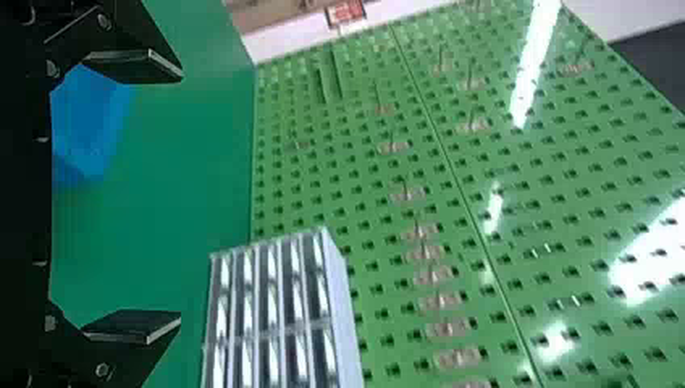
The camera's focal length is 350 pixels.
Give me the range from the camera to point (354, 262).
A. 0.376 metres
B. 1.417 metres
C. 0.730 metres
C. 0.730 metres
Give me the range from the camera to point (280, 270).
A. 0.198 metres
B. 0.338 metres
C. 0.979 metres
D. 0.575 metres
D. 0.575 metres
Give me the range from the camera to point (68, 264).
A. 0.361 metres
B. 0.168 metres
A. 0.361 metres
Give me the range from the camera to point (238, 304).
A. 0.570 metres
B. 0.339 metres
A. 0.570 metres
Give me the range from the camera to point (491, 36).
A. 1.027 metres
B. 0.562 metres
A. 1.027 metres
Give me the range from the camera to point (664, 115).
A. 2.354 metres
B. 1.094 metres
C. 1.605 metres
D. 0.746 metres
D. 0.746 metres
